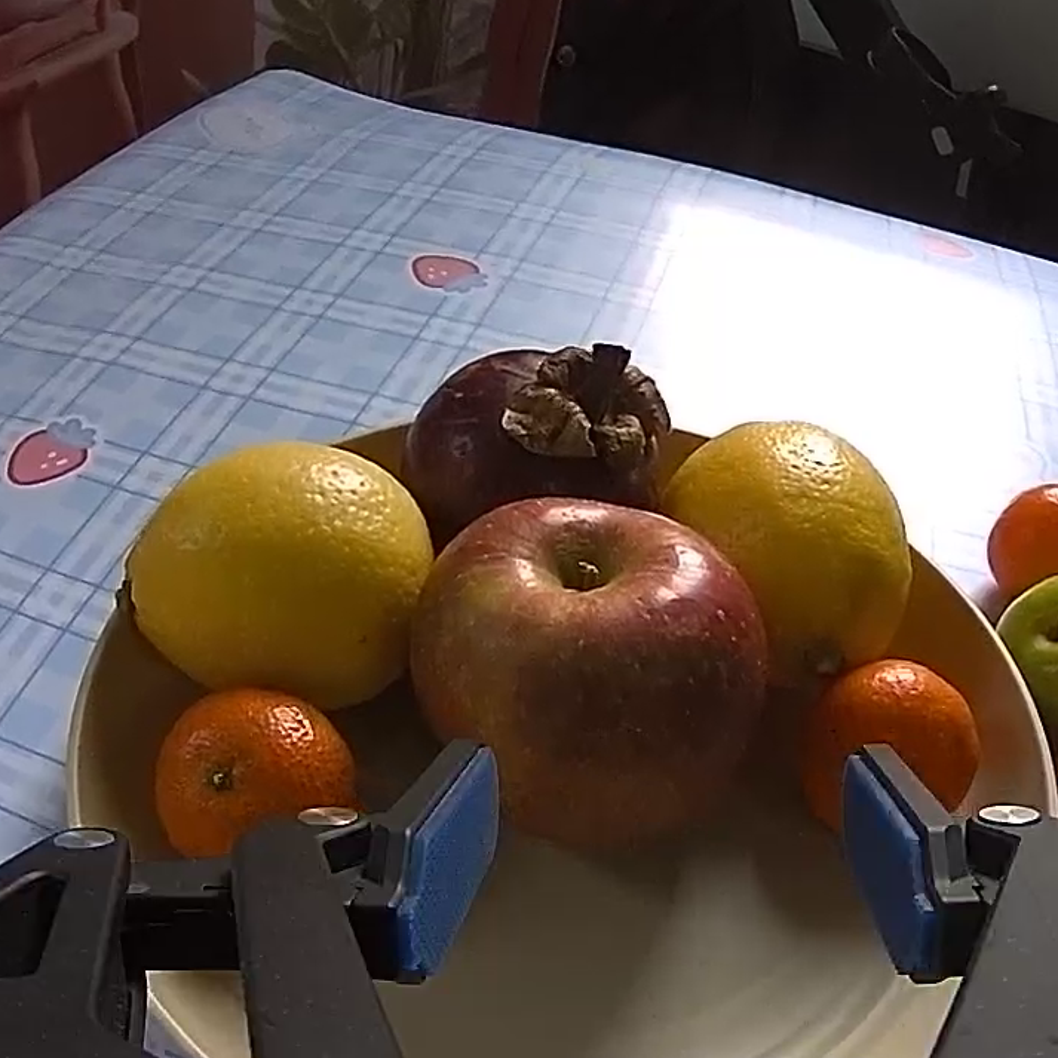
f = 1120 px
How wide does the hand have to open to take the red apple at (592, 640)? ~60mm
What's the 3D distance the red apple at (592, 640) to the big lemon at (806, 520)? ~61mm
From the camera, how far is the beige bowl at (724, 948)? ~190mm
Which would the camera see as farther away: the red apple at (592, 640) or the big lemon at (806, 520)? the big lemon
